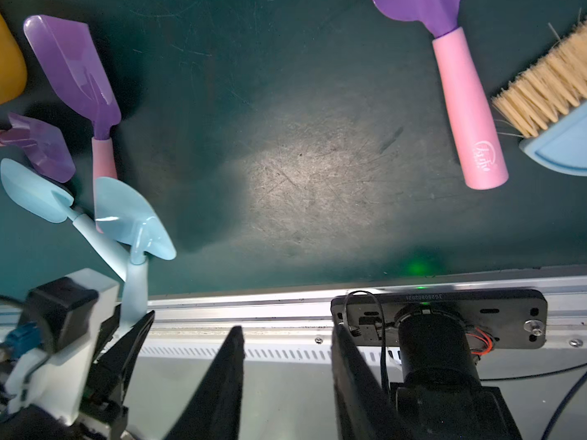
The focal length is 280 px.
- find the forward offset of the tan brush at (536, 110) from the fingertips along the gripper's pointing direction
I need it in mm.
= 129
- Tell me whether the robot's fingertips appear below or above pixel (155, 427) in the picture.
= Above
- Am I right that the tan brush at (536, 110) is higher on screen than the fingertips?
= Yes
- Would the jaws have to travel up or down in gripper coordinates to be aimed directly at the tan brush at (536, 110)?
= up
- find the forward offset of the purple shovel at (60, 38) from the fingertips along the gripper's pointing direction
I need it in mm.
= 195
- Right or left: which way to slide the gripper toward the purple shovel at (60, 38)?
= left
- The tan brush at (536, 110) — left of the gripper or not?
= No
